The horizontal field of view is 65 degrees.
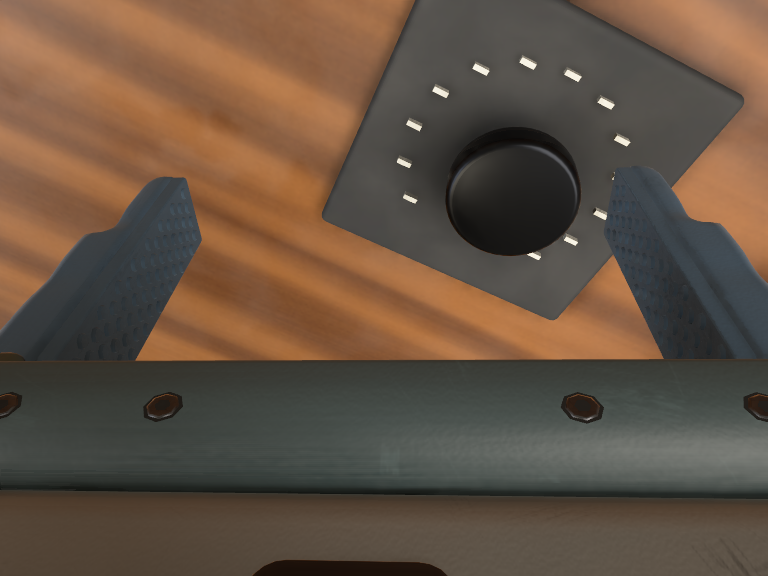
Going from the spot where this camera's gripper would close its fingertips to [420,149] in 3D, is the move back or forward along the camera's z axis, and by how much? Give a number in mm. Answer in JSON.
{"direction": "forward", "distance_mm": 95}

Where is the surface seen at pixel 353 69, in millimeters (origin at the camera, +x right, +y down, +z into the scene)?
(-12, -89, 247)

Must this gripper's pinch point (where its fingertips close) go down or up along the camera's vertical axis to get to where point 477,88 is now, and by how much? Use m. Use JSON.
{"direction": "up", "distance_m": 0.056}

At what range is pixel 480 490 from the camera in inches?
2.51

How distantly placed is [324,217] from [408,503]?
0.763 ft

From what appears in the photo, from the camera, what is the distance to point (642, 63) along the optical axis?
22.4 centimetres

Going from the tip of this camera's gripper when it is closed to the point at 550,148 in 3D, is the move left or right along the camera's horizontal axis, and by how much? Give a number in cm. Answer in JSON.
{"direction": "right", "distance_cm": 5.7}

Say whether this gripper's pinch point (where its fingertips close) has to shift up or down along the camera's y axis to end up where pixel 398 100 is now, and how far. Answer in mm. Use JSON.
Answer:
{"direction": "up", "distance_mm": 54}

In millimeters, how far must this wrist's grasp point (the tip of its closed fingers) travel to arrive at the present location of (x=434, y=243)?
125

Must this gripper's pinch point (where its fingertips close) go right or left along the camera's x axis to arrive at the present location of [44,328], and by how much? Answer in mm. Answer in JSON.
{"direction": "left", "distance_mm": 64}

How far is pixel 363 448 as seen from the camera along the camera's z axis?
6.7cm

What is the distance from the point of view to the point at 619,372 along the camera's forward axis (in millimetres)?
75

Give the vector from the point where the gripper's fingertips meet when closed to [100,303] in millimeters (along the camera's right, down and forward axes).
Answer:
(-59, 25, -45)

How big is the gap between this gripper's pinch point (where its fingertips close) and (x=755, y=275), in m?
0.09

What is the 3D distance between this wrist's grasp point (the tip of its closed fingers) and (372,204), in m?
0.12

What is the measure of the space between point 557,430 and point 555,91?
0.20 m

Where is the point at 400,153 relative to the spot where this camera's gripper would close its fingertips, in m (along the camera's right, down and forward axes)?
(0.004, -0.036, 0.097)

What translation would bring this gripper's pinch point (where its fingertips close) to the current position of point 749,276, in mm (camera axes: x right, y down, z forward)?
(64, 20, -51)

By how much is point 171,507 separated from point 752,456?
2.40 inches

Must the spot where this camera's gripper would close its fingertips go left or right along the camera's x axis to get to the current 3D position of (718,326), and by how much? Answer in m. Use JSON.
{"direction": "right", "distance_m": 0.053}
